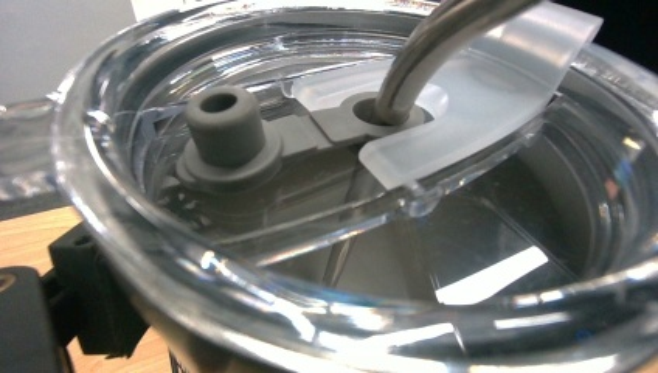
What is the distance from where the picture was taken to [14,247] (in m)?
0.341

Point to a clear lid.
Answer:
(326, 233)

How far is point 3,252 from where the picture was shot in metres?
0.337
